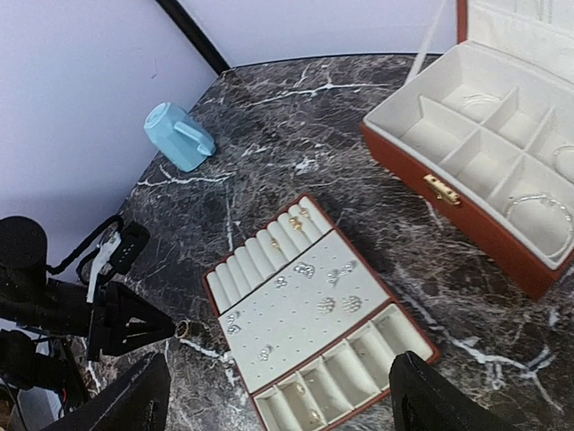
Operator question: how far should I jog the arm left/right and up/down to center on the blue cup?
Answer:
Left: 0.163 meters; up: 0.004 meters
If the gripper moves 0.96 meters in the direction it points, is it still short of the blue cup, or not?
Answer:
No
